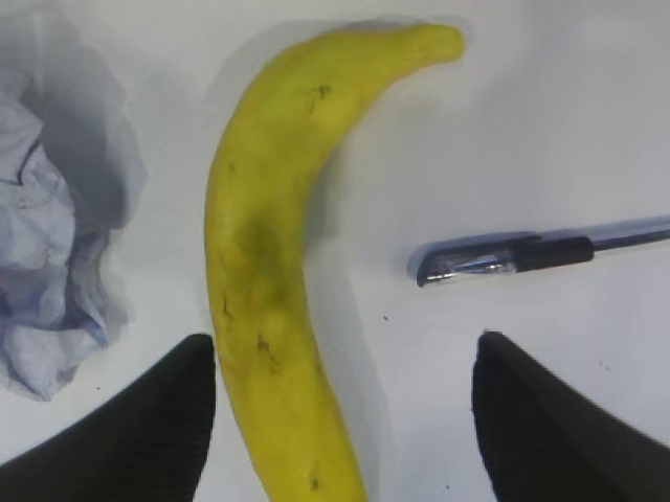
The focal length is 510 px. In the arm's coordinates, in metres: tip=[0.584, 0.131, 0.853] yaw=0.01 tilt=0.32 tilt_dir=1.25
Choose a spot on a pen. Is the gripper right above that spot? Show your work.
Pen: at (536, 251)
Going straight down, the gripper lands at: (321, 304)
Offset right in the picture ~ 0.079 m
Offset up in the picture ~ 0.021 m
Picture right, in the arm's axes = (cos(yaw), sin(yaw)) = (cos(0.01), sin(0.01)) = (1.000, 0.010)
Picture up, in the arm's axes = (-sin(yaw), cos(yaw)) = (-0.010, 1.000)
Move = offset right * picture right + offset up * picture up = 0.079 * (1.000, 0.010) + 0.021 * (-0.010, 1.000) = (0.079, 0.022) m
Goal = tip + move = (0.584, 0.131) + (0.079, 0.022) = (0.663, 0.153) m
Length of the move = sqrt(0.079**2 + 0.022**2) = 0.082 m
Lined up (within 0.02 m)? 0.082 >= 0.02, so no
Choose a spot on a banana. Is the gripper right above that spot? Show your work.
Banana: at (294, 114)
Going straight down, the gripper lands at: (321, 304)
Offset right in the picture ~ -0.011 m
Offset up in the picture ~ 0.065 m
Picture right, in the arm's axes = (cos(yaw), sin(yaw)) = (cos(0.01), sin(0.01)) = (1.000, 0.010)
Picture up, in the arm's axes = (-sin(yaw), cos(yaw)) = (-0.010, 1.000)
Move = offset right * picture right + offset up * picture up = -0.011 * (1.000, 0.010) + 0.065 * (-0.010, 1.000) = (-0.012, 0.065) m
Goal = tip + move = (0.584, 0.131) + (-0.012, 0.065) = (0.572, 0.196) m
Length of the move = sqrt((-0.012)**2 + 0.065**2) = 0.066 m
Lined up (within 0.02 m)? 0.066 >= 0.02, so no
